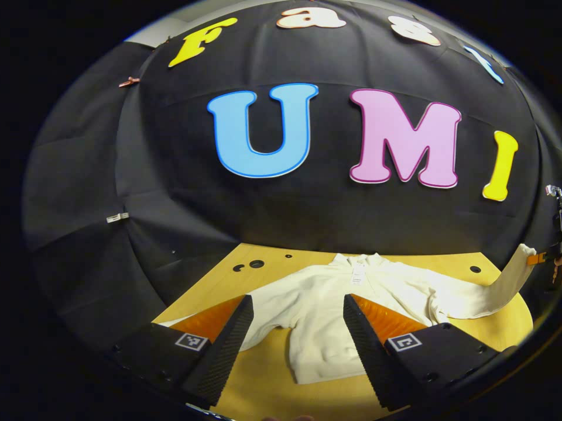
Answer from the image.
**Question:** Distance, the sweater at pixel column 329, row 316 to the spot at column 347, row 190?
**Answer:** That's roughly 38.7 centimeters.

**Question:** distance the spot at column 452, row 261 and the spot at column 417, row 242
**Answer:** Estimated: 20.4 centimeters.

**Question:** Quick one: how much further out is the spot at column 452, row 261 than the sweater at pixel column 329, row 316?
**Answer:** My estimate is 11.0 centimeters.

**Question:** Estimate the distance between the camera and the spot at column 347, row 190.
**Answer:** Depth: 51.4 centimeters.

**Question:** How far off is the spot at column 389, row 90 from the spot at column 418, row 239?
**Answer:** Best guess: 55.5 centimeters.

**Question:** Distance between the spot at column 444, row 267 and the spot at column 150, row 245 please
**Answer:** The distance is about 116.1 centimeters.

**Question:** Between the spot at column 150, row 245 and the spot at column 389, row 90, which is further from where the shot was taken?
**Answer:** Probably the spot at column 150, row 245.

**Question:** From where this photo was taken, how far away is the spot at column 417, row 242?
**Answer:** That's 51.9 centimeters.

